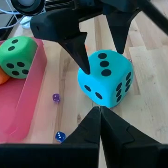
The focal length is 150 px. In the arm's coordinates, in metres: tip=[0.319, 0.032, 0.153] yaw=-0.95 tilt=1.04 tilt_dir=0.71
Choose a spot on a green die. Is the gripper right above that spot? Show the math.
Green die: at (18, 56)
Where the gripper would land: (110, 164)
Error right in the picture ≈ -0.179 m
Error up in the picture ≈ 0.210 m
Picture right, in the arm's axes = (cos(yaw), sin(yaw)) = (cos(-0.95), sin(-0.95)) = (0.582, -0.813)
Picture up, in the arm's axes = (-sin(yaw), cos(yaw)) = (0.813, 0.582)
Move = error right × picture right + error up × picture up = -0.179 × (0.582, -0.813) + 0.210 × (0.813, 0.582) = (0.067, 0.268) m
Target = tip + move = (0.319, 0.032) + (0.067, 0.268) = (0.386, 0.300) m
Distance to move = √(0.067² + 0.268²) = 0.276 m
Lined up (within 0.02 m)? 0.276 ≥ 0.02, so no
